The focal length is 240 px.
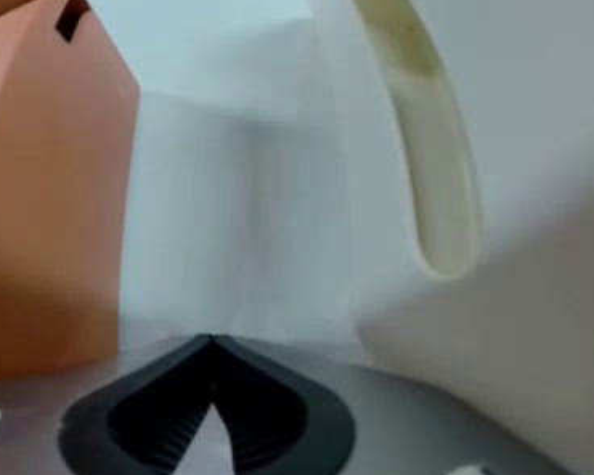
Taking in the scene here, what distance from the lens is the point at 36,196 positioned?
0.044 m

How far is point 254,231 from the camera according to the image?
0.367ft

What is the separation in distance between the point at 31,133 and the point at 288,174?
4.24 inches

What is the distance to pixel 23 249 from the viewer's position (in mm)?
40

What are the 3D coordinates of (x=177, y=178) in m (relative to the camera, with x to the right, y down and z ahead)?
(-0.058, -0.029, 0.107)

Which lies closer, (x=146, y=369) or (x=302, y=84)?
(x=146, y=369)

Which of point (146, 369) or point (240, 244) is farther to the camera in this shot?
point (240, 244)

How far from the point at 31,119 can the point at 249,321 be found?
0.116 meters

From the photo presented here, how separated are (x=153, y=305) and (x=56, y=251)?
51 mm

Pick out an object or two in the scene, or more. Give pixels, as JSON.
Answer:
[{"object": "cream basket", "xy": [509, 56]}]

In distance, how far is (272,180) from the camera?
118 millimetres

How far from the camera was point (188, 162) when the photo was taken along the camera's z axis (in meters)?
0.110

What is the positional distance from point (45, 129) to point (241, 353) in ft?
0.347

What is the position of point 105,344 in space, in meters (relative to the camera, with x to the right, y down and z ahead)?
(-0.092, 0.057, 0.092)

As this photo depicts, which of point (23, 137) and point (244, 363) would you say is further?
point (244, 363)

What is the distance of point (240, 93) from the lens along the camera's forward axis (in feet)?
0.400

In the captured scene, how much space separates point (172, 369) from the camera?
7.1 cm

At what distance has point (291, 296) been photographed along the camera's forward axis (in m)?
0.112
